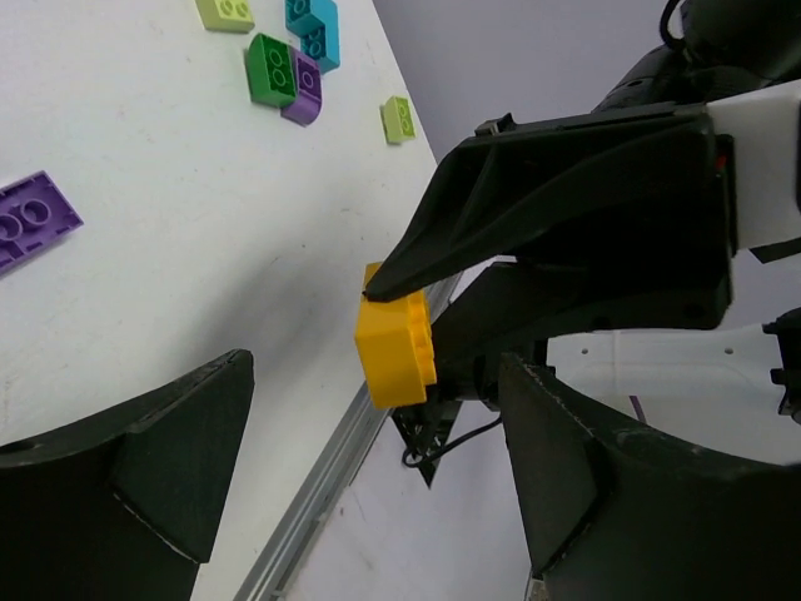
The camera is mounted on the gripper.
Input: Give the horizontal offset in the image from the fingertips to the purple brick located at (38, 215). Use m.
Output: left 0.175
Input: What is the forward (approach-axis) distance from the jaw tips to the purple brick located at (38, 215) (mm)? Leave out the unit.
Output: 108
